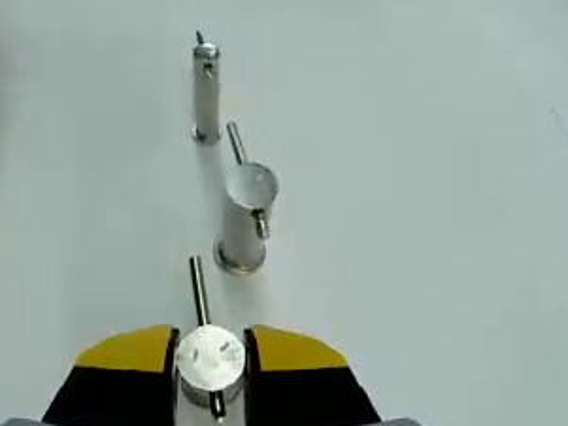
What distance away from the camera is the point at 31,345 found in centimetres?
15.8

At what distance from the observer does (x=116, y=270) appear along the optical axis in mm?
187

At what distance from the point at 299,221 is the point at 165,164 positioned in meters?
0.083

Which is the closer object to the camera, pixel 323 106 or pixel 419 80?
pixel 323 106

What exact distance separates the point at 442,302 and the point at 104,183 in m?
0.201

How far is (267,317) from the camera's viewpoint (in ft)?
0.622

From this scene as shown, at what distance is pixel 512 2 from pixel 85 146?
541 mm

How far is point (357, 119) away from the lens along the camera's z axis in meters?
0.263

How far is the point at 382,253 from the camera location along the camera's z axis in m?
0.216

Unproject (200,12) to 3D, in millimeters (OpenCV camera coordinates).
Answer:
(-65, -170, 302)

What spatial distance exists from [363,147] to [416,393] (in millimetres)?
150

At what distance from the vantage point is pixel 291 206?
8.74 inches

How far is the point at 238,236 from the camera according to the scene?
166 millimetres

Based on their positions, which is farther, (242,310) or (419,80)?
(419,80)

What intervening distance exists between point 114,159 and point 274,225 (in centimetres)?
10.1

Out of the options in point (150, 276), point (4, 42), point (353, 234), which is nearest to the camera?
point (150, 276)

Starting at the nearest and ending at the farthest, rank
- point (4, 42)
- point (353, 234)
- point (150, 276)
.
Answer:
1. point (150, 276)
2. point (353, 234)
3. point (4, 42)

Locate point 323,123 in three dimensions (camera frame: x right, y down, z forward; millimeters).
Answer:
(27, -57, 256)

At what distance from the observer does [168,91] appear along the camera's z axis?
0.251 m

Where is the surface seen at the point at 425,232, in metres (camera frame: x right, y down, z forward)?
(0.084, 0.014, 0.227)

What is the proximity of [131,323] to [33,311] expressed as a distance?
2.02 inches

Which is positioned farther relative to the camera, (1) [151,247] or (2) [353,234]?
(2) [353,234]

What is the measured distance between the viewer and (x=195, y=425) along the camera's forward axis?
6.25 inches
